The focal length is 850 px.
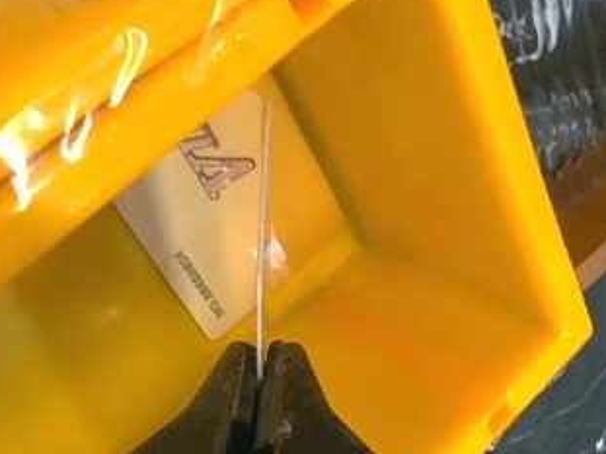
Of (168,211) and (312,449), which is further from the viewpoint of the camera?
(168,211)

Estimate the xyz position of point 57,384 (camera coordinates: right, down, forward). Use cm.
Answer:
(-6.1, 4.0, 21.0)

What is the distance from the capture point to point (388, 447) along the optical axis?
18.6cm

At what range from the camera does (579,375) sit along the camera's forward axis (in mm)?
348

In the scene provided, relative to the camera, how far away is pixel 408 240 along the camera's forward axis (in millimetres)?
221

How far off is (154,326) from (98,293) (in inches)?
0.75

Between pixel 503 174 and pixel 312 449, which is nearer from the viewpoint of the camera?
pixel 312 449

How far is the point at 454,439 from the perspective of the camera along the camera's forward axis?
0.596 ft

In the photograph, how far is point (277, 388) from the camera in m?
0.11

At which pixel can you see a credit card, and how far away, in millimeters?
(264,232), 231 millimeters

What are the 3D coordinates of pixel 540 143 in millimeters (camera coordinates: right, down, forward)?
(80, -28, 285)

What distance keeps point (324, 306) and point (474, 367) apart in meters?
0.05

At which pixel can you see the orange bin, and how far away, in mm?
(412, 76), 173 mm

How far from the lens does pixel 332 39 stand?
0.614 ft

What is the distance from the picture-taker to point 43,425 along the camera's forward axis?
0.692 feet

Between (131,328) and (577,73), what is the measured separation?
17.1cm

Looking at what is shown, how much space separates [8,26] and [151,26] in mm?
24

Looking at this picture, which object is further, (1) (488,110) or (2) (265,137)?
(2) (265,137)

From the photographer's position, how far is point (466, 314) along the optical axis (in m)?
0.21
